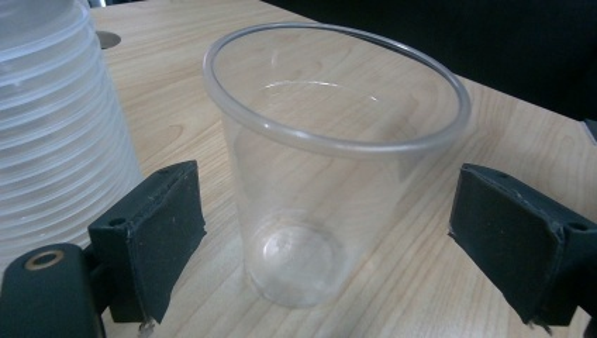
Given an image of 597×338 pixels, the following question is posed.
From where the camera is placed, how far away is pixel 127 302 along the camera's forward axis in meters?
0.066

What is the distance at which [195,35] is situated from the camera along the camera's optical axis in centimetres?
32.5

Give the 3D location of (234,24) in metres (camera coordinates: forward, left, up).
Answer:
(0.363, 0.075, 0.172)

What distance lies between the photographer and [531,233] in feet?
0.221

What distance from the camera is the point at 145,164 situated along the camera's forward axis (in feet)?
0.581

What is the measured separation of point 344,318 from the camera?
0.126 meters

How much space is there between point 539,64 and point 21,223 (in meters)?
1.119

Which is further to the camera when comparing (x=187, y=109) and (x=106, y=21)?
(x=106, y=21)

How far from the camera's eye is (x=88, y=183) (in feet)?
0.334

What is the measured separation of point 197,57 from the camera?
0.288 meters

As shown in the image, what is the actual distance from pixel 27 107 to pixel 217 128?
135mm

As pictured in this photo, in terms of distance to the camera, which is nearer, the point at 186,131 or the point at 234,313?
the point at 234,313

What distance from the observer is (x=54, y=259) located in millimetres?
60

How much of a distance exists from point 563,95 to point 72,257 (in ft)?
3.681

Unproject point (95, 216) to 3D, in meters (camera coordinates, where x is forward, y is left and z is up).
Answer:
(0.105, 0.070, -0.016)

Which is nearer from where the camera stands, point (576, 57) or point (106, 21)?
point (106, 21)

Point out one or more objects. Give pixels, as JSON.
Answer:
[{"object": "single clear thin-walled plastic cup", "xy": [331, 169]}]

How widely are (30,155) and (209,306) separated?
0.265ft
